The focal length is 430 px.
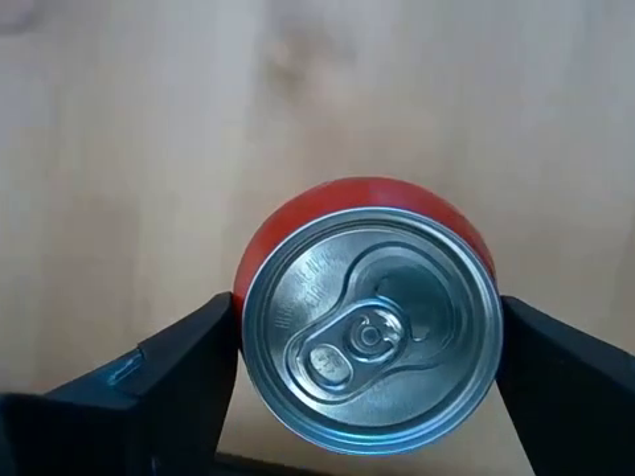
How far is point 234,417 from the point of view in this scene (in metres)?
0.226

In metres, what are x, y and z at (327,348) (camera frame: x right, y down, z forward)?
(0.002, 0.024, 0.093)

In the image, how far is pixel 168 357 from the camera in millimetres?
71

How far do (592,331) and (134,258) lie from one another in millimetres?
230

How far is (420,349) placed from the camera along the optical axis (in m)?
0.093

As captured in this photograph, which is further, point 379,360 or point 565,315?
point 565,315

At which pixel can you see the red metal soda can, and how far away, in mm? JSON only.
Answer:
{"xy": [371, 329], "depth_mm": 92}

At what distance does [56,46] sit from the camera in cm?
19.9

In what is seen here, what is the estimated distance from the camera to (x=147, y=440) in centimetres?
6.1

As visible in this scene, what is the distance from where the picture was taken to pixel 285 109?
0.199 meters

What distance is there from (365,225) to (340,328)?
0.023 meters

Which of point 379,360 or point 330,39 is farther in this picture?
point 330,39

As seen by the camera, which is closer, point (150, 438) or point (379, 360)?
point (150, 438)

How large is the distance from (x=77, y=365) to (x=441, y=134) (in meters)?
0.221

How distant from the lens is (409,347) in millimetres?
92

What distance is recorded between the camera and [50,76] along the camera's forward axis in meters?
0.202

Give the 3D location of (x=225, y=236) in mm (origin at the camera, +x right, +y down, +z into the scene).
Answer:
(-45, -1, 210)

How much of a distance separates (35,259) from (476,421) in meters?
0.243
